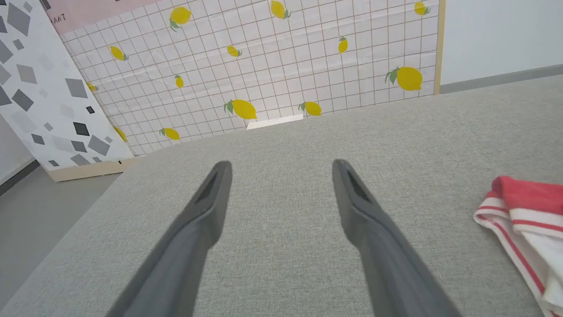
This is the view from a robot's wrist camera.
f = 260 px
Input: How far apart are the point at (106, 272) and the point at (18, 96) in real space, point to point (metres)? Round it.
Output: about 1.30 m
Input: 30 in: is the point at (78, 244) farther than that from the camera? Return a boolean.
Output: false
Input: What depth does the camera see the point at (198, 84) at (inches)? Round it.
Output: about 37 in
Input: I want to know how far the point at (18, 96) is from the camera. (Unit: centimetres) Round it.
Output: about 103 cm
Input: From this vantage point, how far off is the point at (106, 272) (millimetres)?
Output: about 266 mm
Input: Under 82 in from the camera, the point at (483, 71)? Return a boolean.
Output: true
